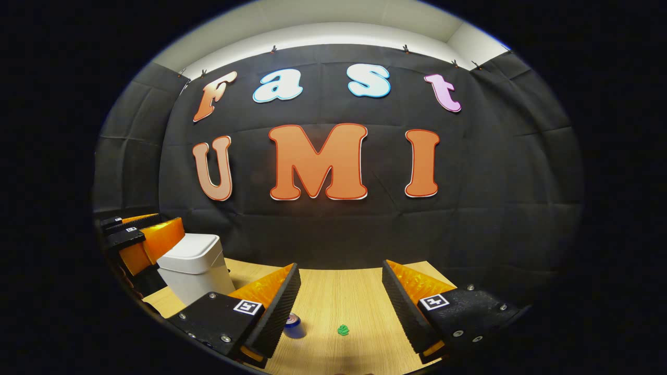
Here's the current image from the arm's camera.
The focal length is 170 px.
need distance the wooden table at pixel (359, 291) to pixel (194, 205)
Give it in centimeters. ~87.2 cm.
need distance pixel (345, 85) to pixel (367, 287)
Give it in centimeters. ~93.8 cm.
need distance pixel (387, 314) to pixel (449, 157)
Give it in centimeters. ~73.7 cm.
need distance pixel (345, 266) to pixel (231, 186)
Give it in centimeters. ~64.2 cm.
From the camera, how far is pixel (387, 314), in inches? ~14.5 in.
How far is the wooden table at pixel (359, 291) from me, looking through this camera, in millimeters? ~519 mm.
